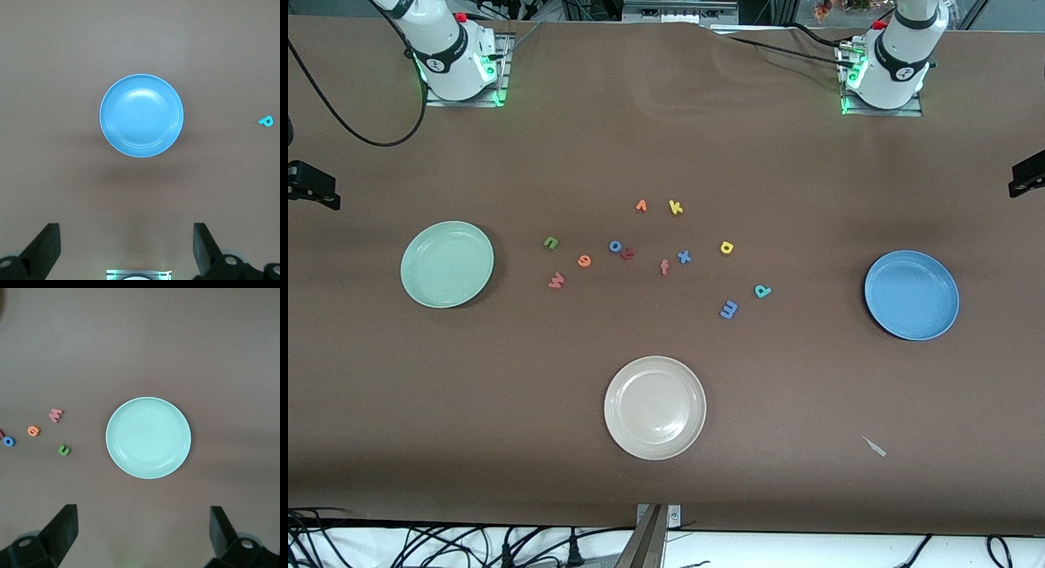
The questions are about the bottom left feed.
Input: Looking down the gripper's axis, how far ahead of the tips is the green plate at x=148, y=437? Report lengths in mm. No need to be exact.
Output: 385
